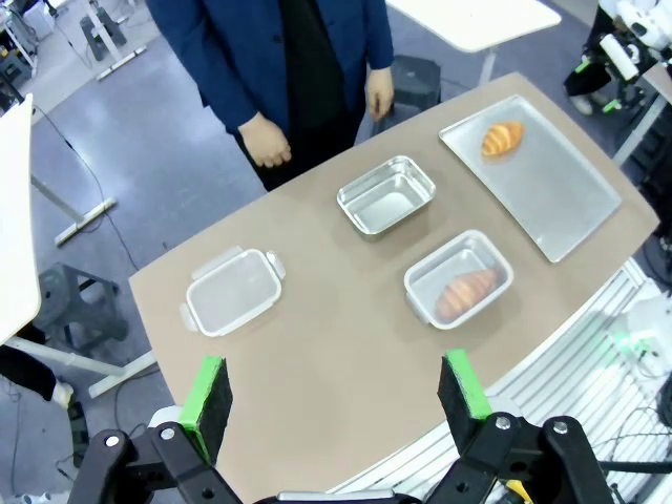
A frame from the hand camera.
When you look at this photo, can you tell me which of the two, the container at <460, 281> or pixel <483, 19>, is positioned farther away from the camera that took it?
Pixel <483, 19>.
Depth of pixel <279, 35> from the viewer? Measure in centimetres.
61.4 cm.
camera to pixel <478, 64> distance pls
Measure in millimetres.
2204 mm.
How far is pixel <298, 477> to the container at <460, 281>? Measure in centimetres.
46.6 cm.
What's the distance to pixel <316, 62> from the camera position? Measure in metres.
0.703 m.
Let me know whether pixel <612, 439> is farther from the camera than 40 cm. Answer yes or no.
Yes.
